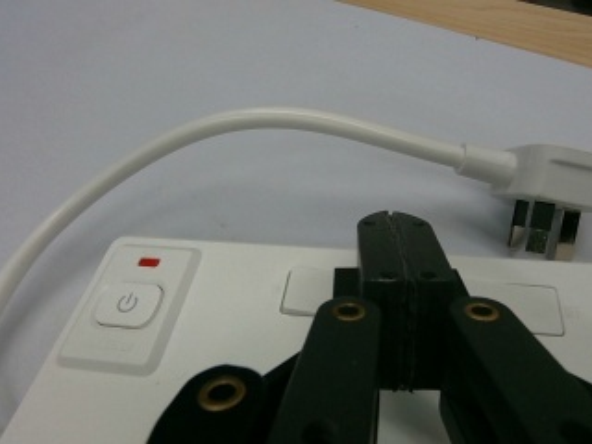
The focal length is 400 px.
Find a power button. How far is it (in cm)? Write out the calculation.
Location: (130, 300)
Opposite edges: (98, 306), (158, 306)
Size in pixels = 158 - 98 = 60 px
Actual size ≈ 1.8 cm
Depth = focal length · actual size / size in pixels = 400 · 1.8 / 60 = 12.0 cm
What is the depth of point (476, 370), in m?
0.061
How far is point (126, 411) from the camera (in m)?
0.097
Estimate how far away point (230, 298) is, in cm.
11.3
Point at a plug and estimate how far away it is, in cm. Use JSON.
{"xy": [563, 182], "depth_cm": 11.9}
